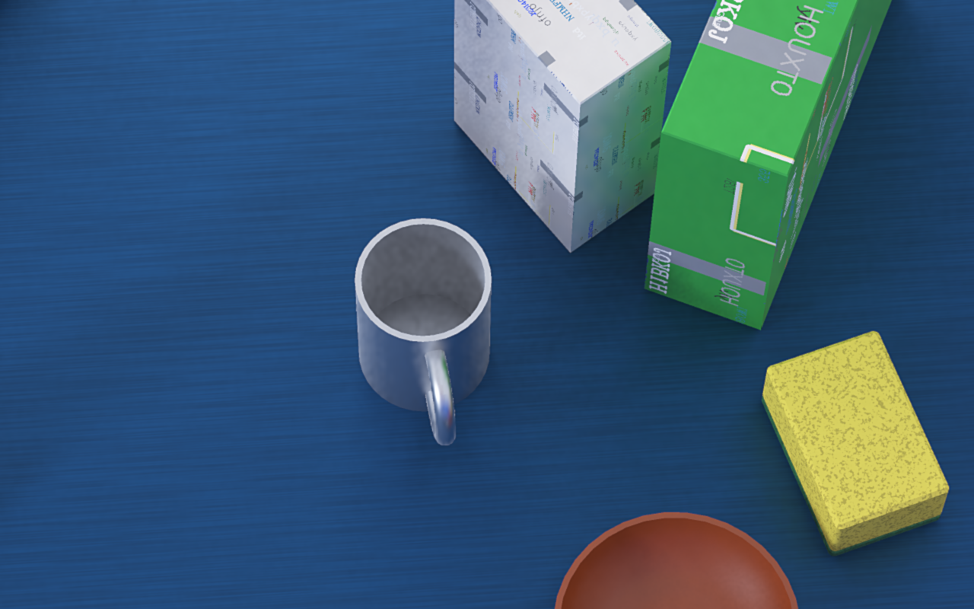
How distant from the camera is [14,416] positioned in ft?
6.298

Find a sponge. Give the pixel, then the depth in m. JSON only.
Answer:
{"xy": [854, 443], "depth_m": 1.874}

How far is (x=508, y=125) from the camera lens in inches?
75.68

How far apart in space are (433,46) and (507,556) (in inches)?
11.51

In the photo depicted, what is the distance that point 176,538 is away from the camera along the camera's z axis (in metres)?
1.892

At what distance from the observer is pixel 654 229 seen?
188.8 centimetres

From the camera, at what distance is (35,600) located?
73.92 inches

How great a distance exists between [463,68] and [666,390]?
195 millimetres

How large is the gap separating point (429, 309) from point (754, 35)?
241 mm

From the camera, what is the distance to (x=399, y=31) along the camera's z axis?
201.6cm

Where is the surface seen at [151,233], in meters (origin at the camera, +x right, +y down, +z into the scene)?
(-0.175, -0.037, 1.964)

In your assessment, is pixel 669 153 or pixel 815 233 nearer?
pixel 669 153

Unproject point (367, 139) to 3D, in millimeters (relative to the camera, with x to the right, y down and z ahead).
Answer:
(-63, -87, 1988)

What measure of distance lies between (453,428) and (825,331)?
213 mm

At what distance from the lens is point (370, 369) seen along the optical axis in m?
1.909

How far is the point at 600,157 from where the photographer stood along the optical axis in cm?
188.4

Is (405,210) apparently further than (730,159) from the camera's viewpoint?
Yes
